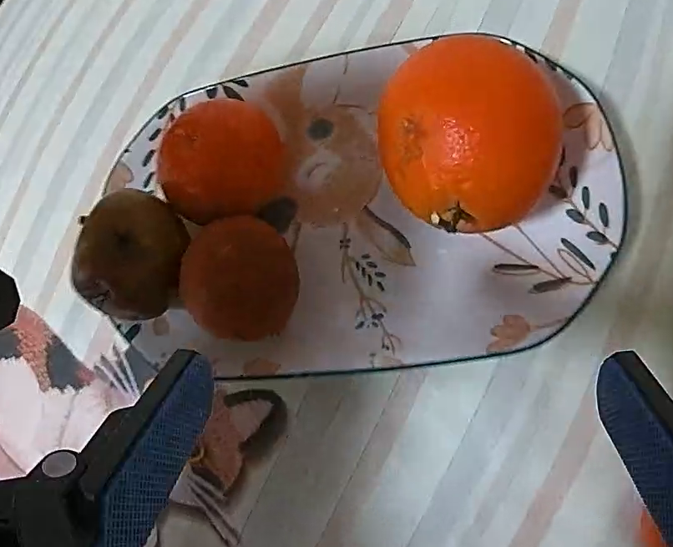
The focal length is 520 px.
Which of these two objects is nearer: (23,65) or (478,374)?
(478,374)

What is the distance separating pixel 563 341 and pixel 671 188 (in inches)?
3.85

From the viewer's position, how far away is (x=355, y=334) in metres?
0.241

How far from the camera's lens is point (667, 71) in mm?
227

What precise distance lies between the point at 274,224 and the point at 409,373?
0.340 ft

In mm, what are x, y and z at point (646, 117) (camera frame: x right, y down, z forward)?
(163, -80, 228)

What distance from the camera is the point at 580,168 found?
21.9 cm

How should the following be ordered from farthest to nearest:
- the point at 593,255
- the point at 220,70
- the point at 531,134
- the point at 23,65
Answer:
the point at 23,65 > the point at 220,70 > the point at 593,255 > the point at 531,134

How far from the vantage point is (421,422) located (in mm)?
240

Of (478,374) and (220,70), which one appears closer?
(478,374)

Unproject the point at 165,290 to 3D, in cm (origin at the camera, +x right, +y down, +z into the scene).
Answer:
(-8.2, 0.9, 23.9)

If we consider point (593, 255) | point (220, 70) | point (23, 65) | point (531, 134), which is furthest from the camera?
point (23, 65)

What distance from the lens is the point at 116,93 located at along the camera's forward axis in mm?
336

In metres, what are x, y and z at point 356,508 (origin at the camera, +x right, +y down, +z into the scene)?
(0.007, 0.118, 0.242)

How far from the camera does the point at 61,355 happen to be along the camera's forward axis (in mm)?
312

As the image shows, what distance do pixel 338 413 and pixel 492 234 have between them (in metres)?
0.116

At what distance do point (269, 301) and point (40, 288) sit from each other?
8.32 inches

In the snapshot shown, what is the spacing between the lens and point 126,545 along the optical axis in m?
0.077

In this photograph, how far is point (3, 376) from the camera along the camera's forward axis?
1.075 feet

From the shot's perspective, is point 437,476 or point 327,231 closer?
point 437,476

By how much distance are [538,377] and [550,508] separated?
0.066 metres

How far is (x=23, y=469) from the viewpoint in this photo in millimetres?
310

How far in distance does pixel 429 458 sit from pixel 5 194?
0.369m
